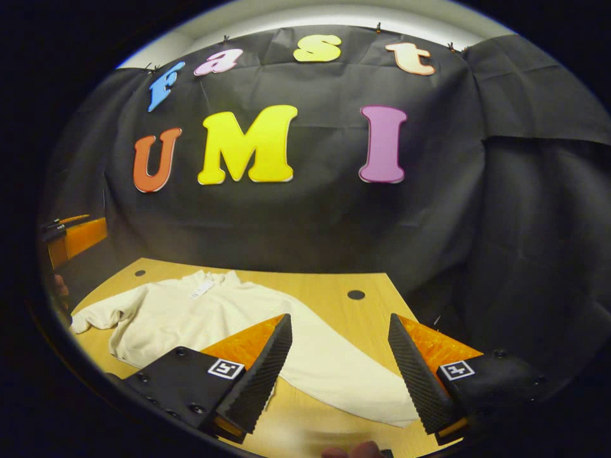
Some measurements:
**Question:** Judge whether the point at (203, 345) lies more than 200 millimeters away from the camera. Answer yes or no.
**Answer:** yes

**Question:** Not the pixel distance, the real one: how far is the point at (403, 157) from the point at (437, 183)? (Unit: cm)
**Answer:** Somewhere around 16 centimeters.

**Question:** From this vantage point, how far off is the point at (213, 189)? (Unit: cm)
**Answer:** That's 67 centimeters.

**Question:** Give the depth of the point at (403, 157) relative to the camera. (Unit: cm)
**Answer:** About 57 centimeters.

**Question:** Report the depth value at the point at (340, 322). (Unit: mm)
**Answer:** That's 438 millimeters.

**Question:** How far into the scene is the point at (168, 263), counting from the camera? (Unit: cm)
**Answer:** 77 centimeters, roughly.

